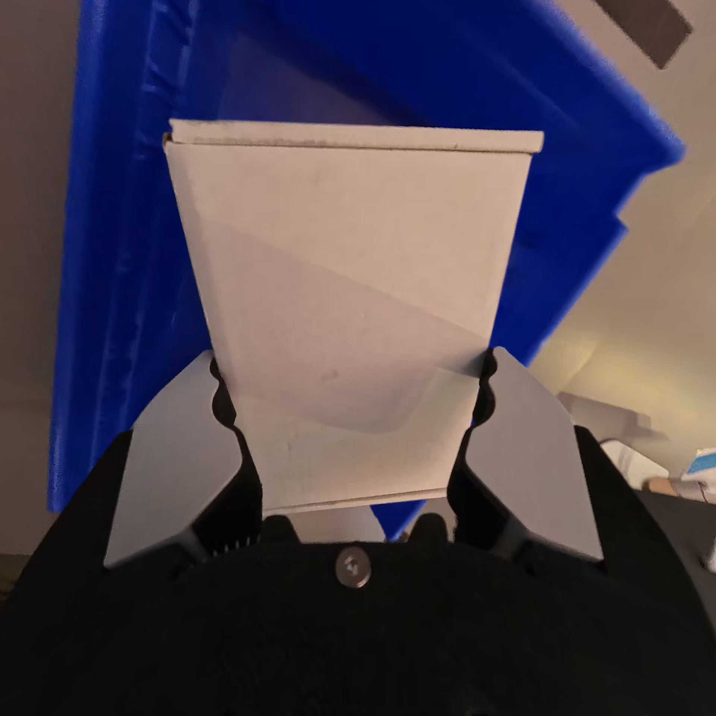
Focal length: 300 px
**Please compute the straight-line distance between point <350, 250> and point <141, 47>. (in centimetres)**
approximately 9.8 centimetres

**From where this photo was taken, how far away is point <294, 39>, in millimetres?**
approximately 162 millimetres

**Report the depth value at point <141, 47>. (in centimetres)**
approximately 9.9 centimetres

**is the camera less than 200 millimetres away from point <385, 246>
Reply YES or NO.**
YES

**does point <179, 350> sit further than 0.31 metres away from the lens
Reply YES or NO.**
NO

